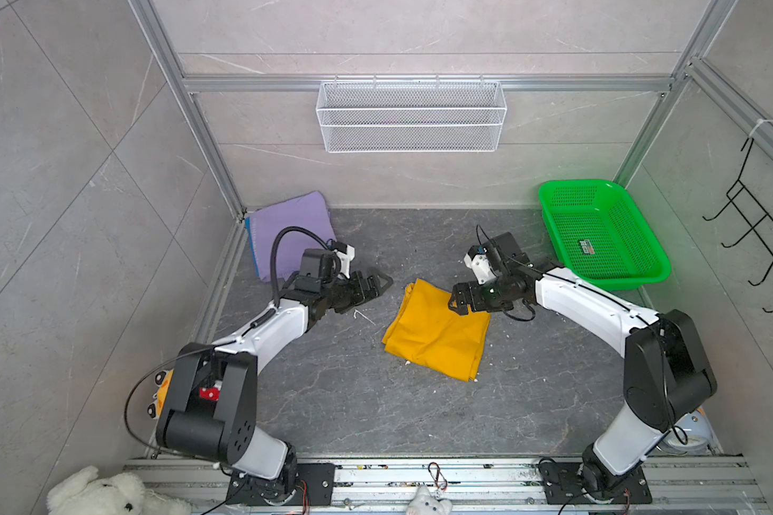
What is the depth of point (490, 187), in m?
1.217
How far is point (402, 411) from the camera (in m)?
0.841
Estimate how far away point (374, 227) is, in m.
1.189
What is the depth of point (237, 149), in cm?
109.5
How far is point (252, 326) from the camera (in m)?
0.527
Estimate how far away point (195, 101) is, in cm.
97.3
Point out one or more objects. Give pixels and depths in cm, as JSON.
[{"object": "aluminium base rail", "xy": [359, 484], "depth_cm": 76.6}, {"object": "white wire mesh basket", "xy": [346, 124], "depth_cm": 89.8}]
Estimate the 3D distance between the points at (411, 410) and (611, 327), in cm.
49.2
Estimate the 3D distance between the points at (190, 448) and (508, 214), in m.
1.022
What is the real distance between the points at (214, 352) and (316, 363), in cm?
45.6
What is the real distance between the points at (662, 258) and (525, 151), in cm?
45.5
